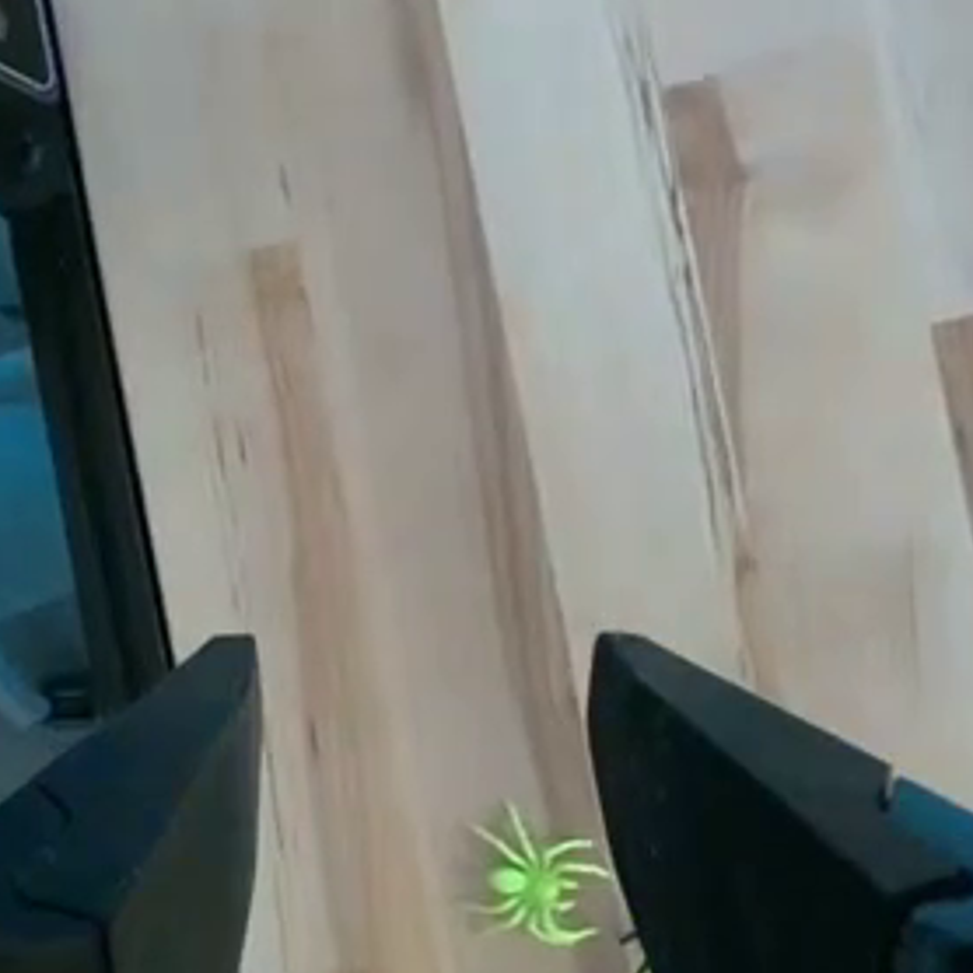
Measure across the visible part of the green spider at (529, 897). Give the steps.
Actual span ≈ 2.2 cm
Edges: (515, 928), (553, 845)
Span in the image = √((553 - 515)² + (928 - 845)²) = 91 px
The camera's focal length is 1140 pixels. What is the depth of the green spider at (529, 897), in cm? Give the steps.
Distance = focal length · actual span / span in the image = 1140 · 2.2 / 91 = 27.6 cm
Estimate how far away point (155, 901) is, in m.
0.066
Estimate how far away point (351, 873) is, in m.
0.273
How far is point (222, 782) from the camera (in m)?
0.082
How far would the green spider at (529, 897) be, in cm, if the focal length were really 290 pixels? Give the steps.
Distance = focal length · actual span / span in the image = 290 · 2.2 / 91 = 7.0 cm
